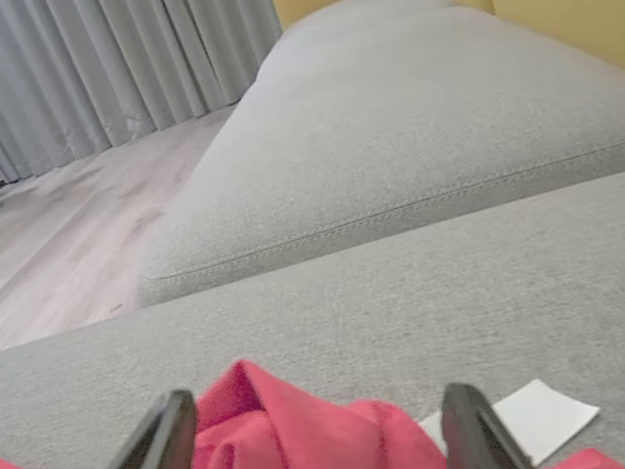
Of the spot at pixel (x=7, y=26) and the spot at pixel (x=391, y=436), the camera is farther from the spot at pixel (x=7, y=26).
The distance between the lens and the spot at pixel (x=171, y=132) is 3.532 metres.
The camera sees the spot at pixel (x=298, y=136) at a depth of 0.739 metres.
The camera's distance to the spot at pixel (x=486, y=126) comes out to 0.591 metres.
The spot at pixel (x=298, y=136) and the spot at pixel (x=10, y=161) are 3.633 metres apart.
